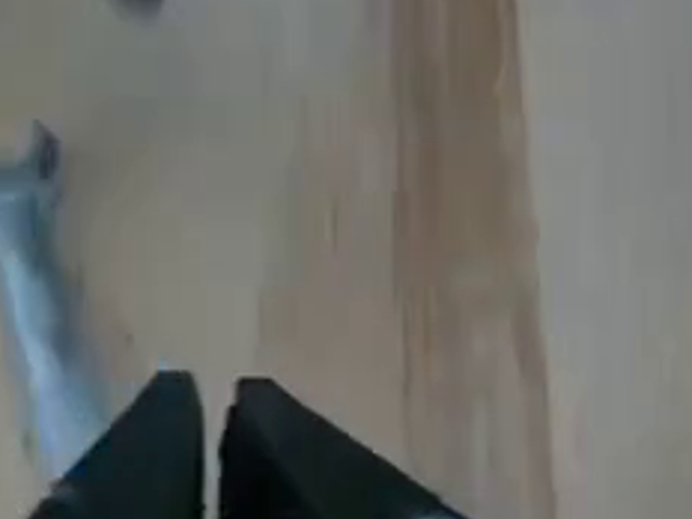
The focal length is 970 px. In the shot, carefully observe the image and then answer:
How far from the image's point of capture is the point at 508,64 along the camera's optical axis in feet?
0.681

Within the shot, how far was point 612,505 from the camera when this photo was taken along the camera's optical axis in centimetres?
14.0

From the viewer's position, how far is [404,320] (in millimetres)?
161

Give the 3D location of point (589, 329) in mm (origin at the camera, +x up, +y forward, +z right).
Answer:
(-11, 161, 36)

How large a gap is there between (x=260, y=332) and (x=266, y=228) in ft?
0.078

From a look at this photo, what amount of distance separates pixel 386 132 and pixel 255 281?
4.5cm

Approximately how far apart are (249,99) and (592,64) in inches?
2.67

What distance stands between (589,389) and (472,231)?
35mm

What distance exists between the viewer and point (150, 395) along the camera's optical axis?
96 millimetres

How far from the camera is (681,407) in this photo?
0.152 meters

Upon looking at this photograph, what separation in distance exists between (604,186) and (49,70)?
0.379 feet

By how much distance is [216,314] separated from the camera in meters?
0.160

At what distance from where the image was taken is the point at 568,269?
0.169m

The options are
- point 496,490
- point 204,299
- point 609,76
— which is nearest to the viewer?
point 496,490

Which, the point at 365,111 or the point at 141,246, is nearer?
the point at 141,246

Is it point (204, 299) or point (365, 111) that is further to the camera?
point (365, 111)

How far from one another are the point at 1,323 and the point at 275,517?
9.7 centimetres

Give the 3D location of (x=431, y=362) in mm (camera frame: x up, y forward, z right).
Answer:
(-16, 155, 12)

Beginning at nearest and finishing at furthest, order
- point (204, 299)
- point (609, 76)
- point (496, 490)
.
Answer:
point (496, 490) < point (204, 299) < point (609, 76)

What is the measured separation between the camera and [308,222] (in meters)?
0.176

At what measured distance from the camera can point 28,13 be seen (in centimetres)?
22.3

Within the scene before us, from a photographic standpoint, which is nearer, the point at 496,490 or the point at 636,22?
the point at 496,490

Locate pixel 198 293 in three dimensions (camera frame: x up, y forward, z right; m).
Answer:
(-0.006, 0.163, -0.025)
